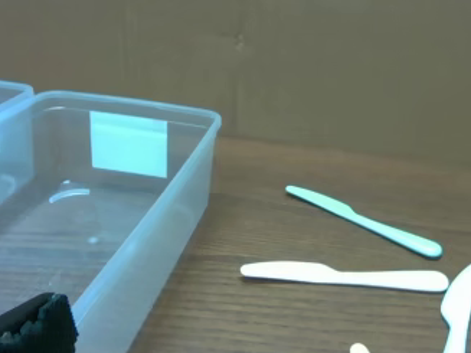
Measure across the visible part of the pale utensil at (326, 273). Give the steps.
Actual size ≈ 17.6 cm
Endpoints: (241, 268), (446, 282)
Size in pixels = sqrt((446 - 241)^2 + (282 - 268)^2) = 205 px
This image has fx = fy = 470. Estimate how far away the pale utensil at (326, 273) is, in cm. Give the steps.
Distance = focal length * actual size / size in pixels = 470 * 17.6 / 205 = 40.4 cm
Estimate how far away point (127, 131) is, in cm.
47.1
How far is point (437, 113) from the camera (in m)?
0.609
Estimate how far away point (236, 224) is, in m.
0.461
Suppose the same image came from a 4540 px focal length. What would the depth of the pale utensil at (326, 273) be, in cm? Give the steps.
Distance = focal length * actual size / size in pixels = 4540 * 17.6 / 205 = 389.8 cm
